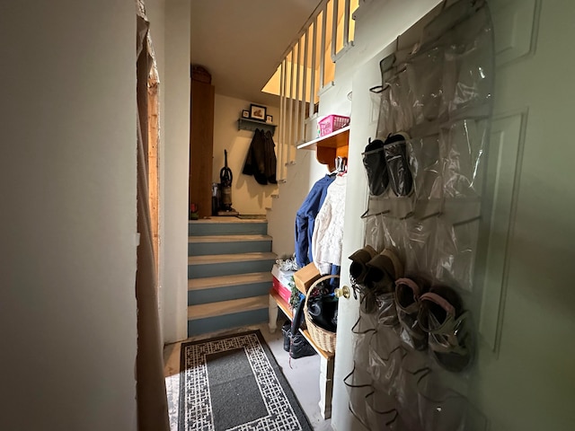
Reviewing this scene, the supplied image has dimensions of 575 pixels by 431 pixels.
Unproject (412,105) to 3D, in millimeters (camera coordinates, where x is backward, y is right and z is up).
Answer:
(-727, 395, 347)

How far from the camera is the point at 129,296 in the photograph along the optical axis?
65cm

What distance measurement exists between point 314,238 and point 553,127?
1.22 meters

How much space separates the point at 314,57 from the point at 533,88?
1981 mm

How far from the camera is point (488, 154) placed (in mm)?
536

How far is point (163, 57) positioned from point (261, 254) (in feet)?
6.60

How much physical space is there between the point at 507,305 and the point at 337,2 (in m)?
2.10

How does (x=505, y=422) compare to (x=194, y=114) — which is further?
(x=194, y=114)

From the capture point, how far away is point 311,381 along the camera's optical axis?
63.7 inches

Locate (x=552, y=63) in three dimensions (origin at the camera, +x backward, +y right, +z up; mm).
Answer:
(-441, 506, 291)

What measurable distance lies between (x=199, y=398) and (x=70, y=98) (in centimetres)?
171

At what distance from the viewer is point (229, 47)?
2506 millimetres

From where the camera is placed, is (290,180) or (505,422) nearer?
(505,422)

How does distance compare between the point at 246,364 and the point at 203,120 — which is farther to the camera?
the point at 203,120

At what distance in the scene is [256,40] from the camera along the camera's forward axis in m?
2.40

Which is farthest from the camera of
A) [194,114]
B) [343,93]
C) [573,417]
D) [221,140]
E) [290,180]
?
[221,140]

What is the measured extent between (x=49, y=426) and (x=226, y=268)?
2.13m

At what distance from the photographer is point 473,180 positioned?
557mm

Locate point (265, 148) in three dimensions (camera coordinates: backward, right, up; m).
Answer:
(-3.89, -0.37, 1.13)

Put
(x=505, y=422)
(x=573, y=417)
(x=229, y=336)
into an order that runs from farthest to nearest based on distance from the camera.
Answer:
(x=229, y=336), (x=505, y=422), (x=573, y=417)

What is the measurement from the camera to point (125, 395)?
0.63 metres

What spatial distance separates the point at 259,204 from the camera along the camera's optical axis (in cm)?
411

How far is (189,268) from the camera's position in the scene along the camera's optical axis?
90.2 inches
